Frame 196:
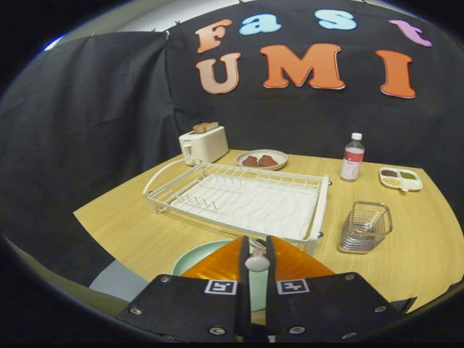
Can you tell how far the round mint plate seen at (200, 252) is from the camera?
0.279 m.
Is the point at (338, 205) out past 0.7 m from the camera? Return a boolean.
False
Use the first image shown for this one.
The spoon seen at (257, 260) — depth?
0.091 m.
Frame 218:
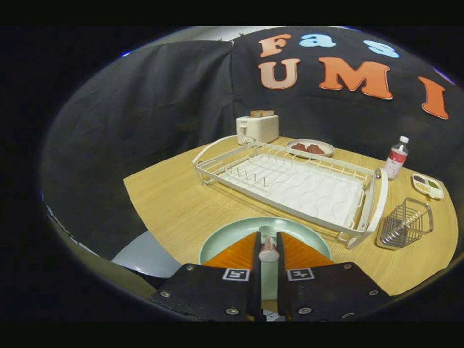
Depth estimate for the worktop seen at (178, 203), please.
0.372 m.
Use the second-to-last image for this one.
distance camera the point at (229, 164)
0.717 m.
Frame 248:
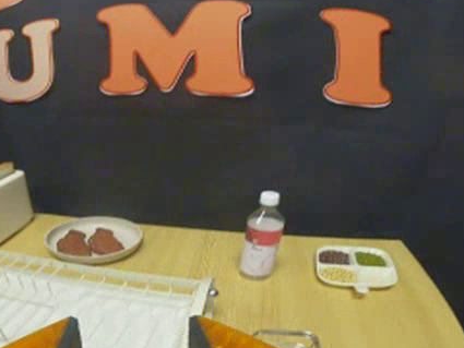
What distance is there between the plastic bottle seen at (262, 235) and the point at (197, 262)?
0.169 m.
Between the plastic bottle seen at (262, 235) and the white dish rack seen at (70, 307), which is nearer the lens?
The white dish rack.
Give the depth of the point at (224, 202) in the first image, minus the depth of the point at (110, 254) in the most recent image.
-0.073 m.
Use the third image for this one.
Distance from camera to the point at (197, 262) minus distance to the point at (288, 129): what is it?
-0.111 m.
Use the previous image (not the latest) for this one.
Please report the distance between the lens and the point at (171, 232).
0.282 m.
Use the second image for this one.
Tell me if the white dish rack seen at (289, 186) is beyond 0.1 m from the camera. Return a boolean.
True
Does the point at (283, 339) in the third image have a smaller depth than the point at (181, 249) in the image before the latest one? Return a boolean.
False
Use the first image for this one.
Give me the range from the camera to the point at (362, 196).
0.367 m.
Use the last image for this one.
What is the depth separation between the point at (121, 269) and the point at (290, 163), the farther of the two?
0.192 m.
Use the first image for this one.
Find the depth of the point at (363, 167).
0.480 m.
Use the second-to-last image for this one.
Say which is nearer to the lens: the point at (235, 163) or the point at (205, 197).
The point at (205, 197).
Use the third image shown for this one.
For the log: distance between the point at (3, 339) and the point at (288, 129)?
0.730 m.
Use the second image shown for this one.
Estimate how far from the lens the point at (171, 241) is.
0.259 m.
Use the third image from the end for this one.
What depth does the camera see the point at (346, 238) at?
0.237 m.
